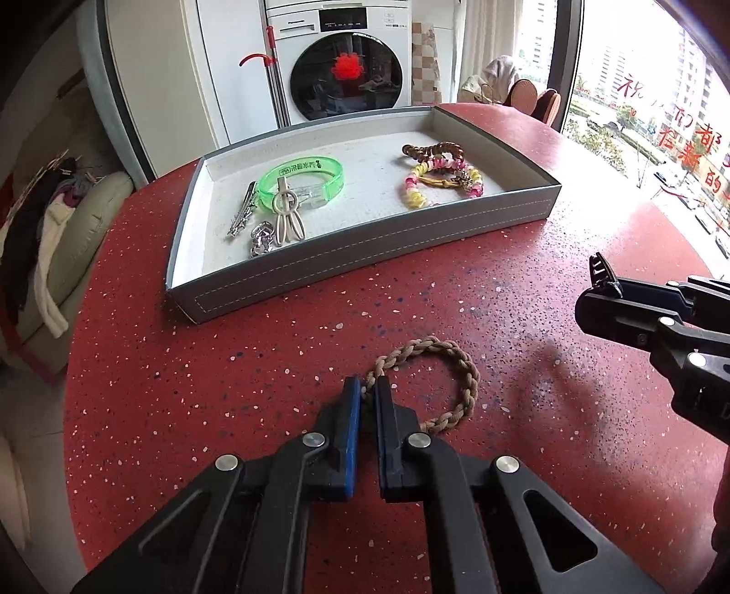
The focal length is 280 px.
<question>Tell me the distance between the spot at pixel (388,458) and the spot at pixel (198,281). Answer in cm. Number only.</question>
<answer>12.6</answer>
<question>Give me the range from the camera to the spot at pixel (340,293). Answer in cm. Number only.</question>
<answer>16.4</answer>
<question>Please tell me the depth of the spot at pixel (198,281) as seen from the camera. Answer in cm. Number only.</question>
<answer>13.0</answer>
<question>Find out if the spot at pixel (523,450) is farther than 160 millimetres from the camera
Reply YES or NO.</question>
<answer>NO</answer>
